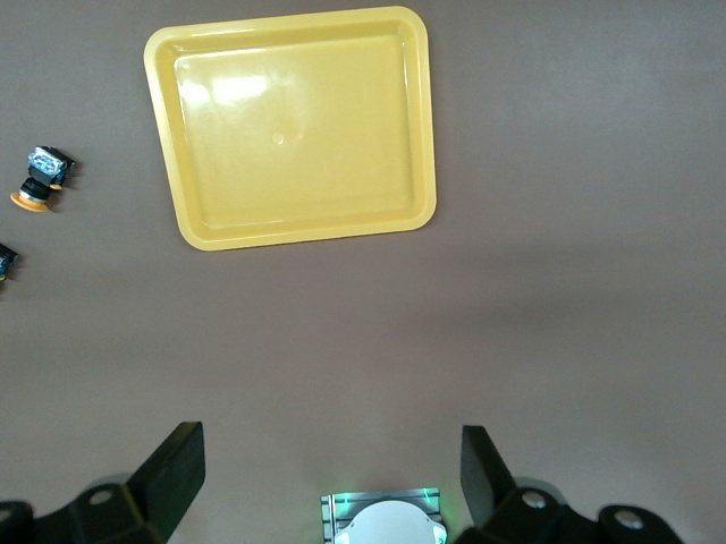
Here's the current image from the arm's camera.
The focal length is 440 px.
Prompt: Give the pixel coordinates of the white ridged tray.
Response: no white ridged tray in this image

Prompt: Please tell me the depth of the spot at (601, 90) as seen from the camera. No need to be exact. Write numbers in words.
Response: five hundred sixty-six millimetres

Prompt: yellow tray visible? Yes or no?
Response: yes

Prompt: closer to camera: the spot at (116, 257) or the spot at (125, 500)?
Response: the spot at (125, 500)

